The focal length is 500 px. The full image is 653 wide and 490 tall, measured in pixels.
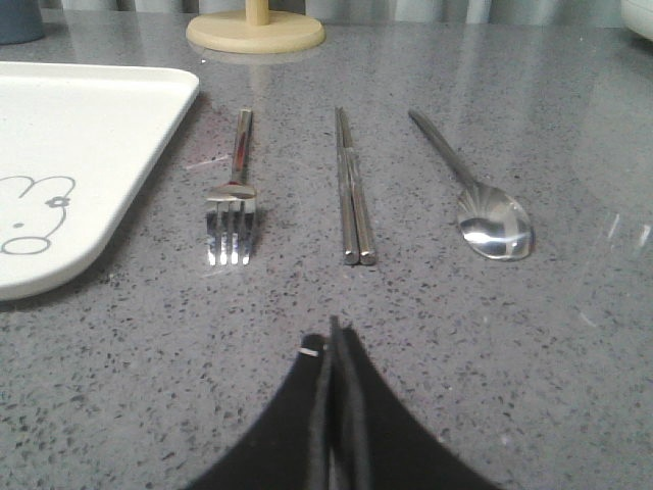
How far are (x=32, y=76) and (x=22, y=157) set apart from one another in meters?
0.142

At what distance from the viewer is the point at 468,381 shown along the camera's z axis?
0.572 feet

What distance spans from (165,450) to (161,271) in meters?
0.086

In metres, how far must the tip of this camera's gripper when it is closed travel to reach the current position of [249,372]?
0.067

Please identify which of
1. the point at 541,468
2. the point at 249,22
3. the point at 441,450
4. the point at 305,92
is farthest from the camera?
the point at 249,22

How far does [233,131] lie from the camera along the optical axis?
1.130 feet

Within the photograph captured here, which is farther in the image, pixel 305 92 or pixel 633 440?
pixel 305 92

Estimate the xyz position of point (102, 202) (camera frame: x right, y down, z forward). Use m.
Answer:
(-0.113, -0.016, 0.259)

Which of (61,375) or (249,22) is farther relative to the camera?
(249,22)

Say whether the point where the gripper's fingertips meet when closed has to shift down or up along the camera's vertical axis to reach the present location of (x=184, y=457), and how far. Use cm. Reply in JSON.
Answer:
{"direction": "down", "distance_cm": 3.4}

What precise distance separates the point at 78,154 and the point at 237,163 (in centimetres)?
9.6

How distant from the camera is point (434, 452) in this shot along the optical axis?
69 millimetres

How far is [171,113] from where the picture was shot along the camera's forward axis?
359 mm

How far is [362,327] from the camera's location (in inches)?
7.65

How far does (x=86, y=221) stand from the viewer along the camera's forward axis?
245mm

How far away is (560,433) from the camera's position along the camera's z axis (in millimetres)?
159

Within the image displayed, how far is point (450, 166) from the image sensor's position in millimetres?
310

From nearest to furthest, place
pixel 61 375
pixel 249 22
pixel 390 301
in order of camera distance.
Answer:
pixel 61 375 < pixel 390 301 < pixel 249 22

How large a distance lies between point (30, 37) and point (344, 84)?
0.324 metres

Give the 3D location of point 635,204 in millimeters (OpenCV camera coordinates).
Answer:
(171, -16, 278)

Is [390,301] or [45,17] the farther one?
[45,17]

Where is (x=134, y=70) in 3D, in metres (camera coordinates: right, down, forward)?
(-0.149, -0.128, 0.398)

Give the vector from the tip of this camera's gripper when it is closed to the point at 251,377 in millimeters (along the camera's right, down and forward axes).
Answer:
(-28, 17, 56)

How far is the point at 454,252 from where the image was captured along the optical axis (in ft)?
0.775

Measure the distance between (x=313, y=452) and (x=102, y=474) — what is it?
10.4 centimetres

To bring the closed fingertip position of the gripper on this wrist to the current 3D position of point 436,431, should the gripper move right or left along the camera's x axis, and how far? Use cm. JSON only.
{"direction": "right", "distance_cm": 3.2}
